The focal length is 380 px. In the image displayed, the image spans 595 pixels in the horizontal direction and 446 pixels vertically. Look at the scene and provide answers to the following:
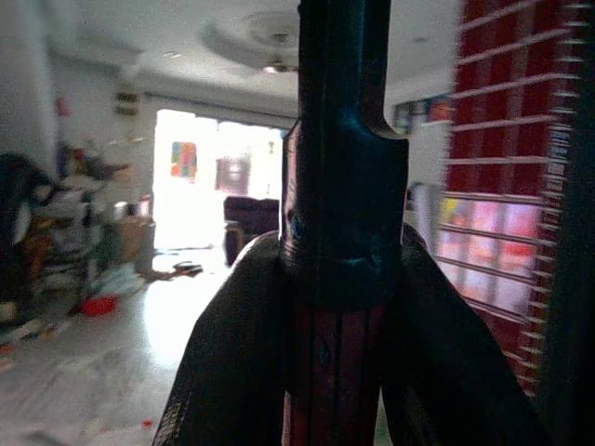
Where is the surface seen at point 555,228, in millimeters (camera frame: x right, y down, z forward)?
(317, 7, 471)

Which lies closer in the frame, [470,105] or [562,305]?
[562,305]

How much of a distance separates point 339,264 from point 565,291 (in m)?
0.507

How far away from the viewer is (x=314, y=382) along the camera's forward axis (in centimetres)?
7.1

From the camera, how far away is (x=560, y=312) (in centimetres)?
45.3

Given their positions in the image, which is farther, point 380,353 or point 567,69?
point 567,69

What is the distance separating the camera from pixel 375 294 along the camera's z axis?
0.065 metres

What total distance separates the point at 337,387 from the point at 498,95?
24.51 inches

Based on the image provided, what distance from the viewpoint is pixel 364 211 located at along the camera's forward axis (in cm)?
6.0

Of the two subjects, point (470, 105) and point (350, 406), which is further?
point (470, 105)

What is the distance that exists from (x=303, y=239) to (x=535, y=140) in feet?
1.837

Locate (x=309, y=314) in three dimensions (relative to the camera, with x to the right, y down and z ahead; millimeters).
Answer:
(1, 16, 66)

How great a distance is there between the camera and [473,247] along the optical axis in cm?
54.8

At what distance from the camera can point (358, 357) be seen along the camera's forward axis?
0.225ft

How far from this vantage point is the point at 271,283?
0.066 meters

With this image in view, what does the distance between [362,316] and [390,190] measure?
22mm

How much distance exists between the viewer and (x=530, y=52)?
1.773ft

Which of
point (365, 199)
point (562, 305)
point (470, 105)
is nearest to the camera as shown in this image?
point (365, 199)

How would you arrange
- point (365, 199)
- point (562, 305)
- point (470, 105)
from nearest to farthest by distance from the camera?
point (365, 199) < point (562, 305) < point (470, 105)

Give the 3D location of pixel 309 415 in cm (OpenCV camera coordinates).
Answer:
(0.1, 3.8, 7.4)

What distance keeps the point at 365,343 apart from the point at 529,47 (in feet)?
2.069

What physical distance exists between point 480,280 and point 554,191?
147 mm

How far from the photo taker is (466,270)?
0.547 metres
